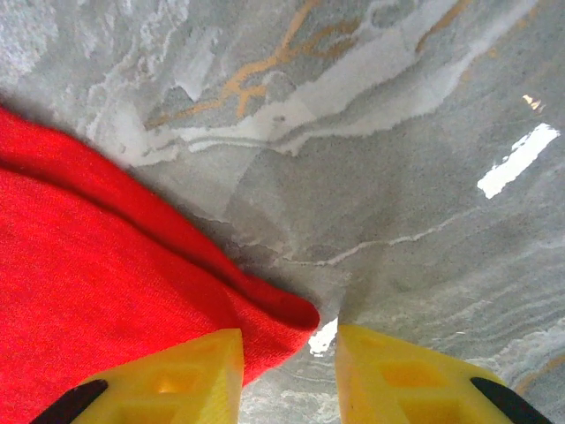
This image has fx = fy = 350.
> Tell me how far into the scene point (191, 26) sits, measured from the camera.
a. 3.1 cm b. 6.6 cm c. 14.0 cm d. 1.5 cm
b
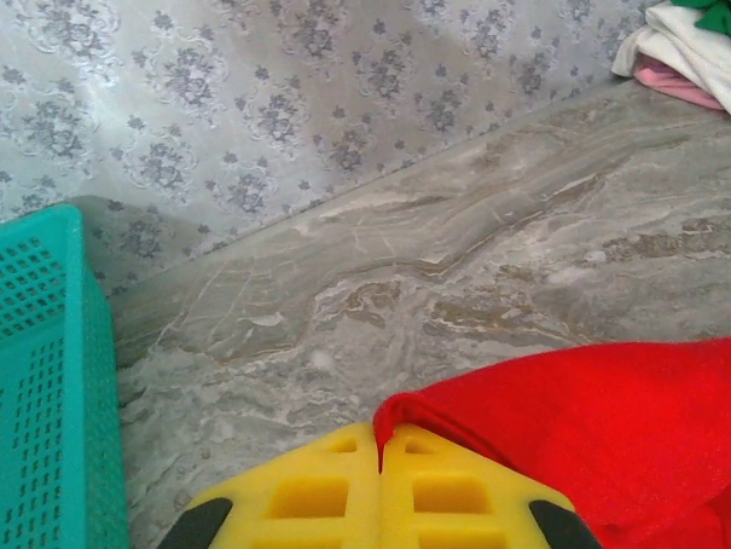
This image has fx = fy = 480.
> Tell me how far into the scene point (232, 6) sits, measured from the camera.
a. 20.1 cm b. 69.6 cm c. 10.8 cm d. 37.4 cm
d
